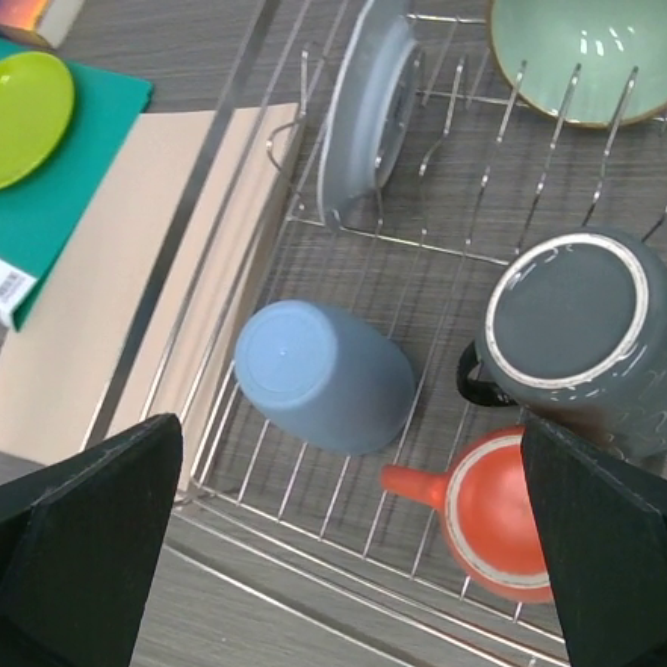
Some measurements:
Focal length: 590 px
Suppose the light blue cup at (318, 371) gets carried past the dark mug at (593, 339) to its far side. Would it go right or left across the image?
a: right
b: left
a
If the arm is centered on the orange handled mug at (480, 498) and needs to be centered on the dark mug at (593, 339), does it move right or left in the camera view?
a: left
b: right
b
